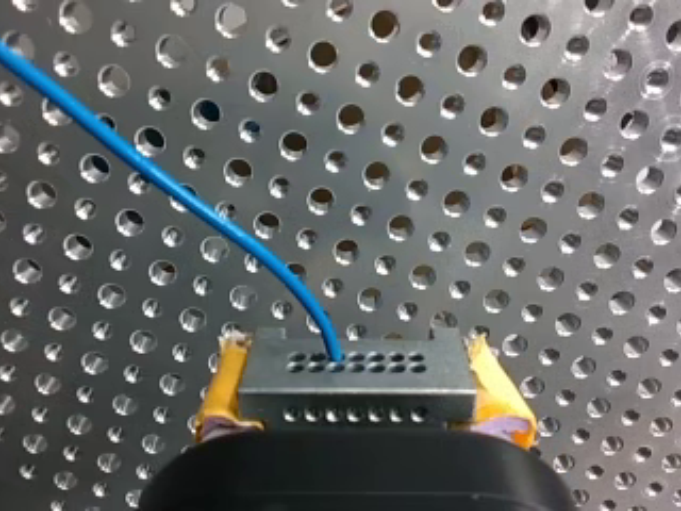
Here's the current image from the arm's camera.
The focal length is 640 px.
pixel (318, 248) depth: 0.22 metres
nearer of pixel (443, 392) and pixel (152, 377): pixel (443, 392)
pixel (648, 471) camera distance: 0.26 metres
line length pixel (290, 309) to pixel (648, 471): 0.16 metres
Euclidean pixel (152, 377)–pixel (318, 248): 0.08 metres
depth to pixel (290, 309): 0.23 metres
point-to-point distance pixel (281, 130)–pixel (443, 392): 0.12 metres
